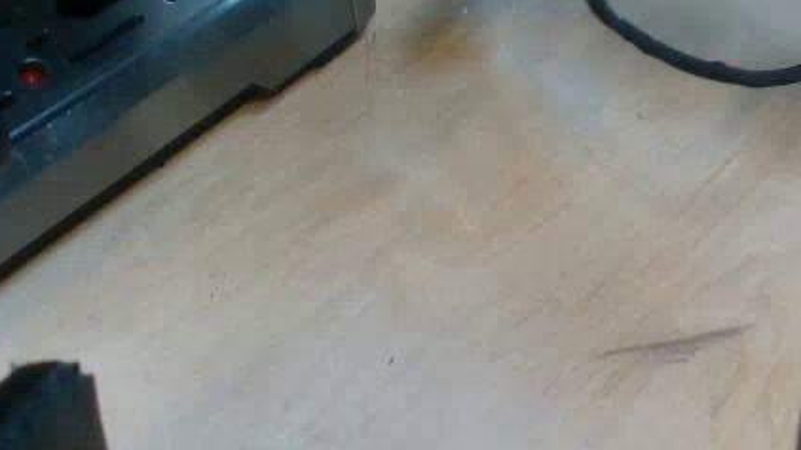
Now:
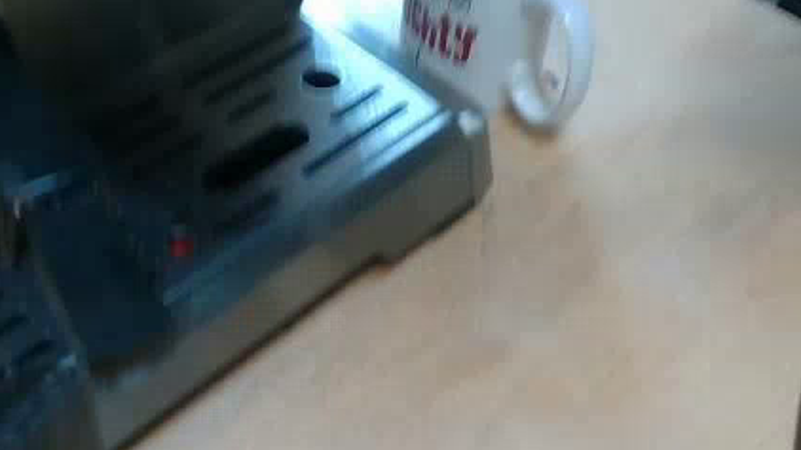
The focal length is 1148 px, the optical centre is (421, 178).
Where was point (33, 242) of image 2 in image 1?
out of view
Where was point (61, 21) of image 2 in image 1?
out of view
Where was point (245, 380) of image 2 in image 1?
[116, 219]
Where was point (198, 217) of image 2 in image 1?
[52, 44]
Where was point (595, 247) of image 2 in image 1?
[482, 76]
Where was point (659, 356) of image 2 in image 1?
[547, 181]
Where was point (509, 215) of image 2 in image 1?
[393, 44]
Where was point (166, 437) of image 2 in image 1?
[30, 279]
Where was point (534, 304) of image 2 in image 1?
[420, 134]
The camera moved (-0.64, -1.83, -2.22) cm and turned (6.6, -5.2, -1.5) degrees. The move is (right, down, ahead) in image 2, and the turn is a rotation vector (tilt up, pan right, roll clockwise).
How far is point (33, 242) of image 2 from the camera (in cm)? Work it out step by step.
Match in image 1: out of view, so can't triangulate
Estimated depth ≈ 26.6 cm
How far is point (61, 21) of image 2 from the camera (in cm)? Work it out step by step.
Match in image 1: out of view, so can't triangulate
Estimated depth ≈ 46.3 cm
